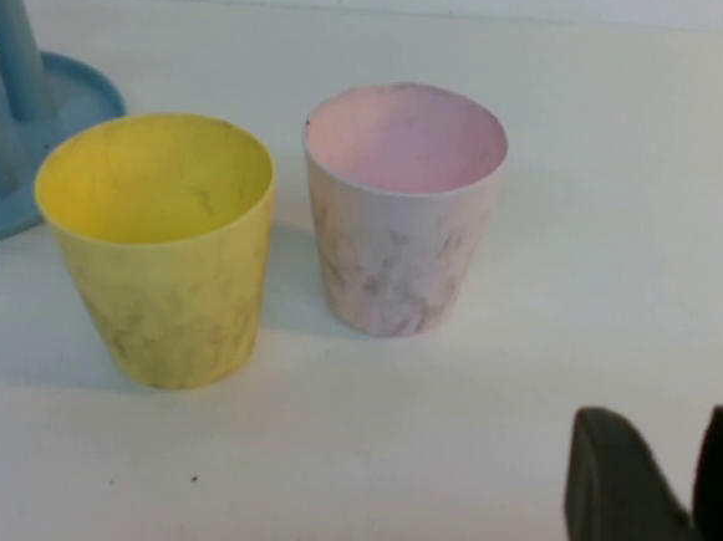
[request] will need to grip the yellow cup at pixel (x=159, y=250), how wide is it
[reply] The estimated width of the yellow cup at pixel (x=159, y=250) is 2.7 in.
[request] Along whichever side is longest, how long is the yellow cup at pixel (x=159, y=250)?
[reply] The true length of the yellow cup at pixel (x=159, y=250), not its pixel size, is 4.0 in.
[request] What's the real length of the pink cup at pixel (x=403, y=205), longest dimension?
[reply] The actual length of the pink cup at pixel (x=403, y=205) is close to 3.9 in.
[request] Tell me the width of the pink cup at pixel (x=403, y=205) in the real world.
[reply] The breadth of the pink cup at pixel (x=403, y=205) is about 2.6 in.
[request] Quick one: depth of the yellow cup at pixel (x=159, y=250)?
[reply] Looking through the camera, the yellow cup at pixel (x=159, y=250) is about 8.9 in away.
